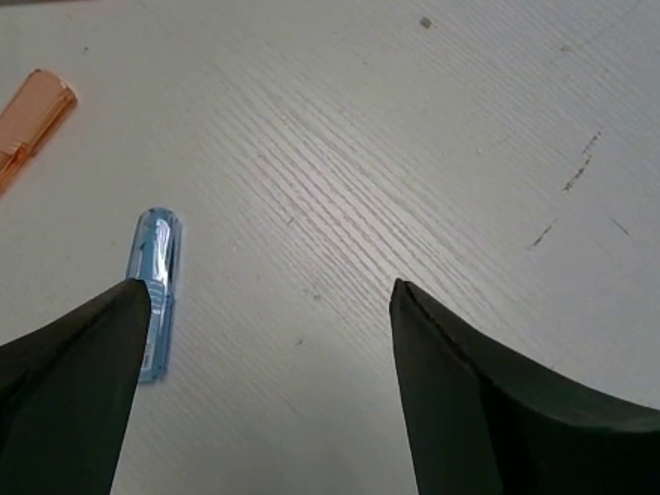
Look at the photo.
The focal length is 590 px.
**Question:** Estimate depth: the surface at [659, 474]. Answer in centimetres. Return JSON.
**Answer:** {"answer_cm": 5.0}

**Question:** Estimate depth: the surface at [234, 156]. Answer in centimetres. Return JSON.
**Answer:** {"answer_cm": 30.3}

**Question:** Estimate depth: the surface at [30, 93]. Answer in centimetres. Return JSON.
**Answer:** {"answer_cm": 29.8}

**Question:** Estimate depth: the surface at [373, 317]. Answer in centimetres. Return JSON.
**Answer:** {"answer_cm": 29.0}

**Question:** Estimate depth: the surface at [23, 186]. Answer in centimetres. Return JSON.
**Answer:** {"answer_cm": 30.3}

**Question:** Estimate depth: the surface at [563, 17]. Answer in centimetres. Return JSON.
**Answer:** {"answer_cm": 31.2}

**Question:** Give me the depth of the surface at [374, 112]. Answer in centimetres. Return JSON.
**Answer:** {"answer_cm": 30.6}

**Question:** Say how far the surface at [23, 186] is from the surface at [373, 317]. Answer in centimetres. Return JSON.
**Answer:** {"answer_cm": 19.8}

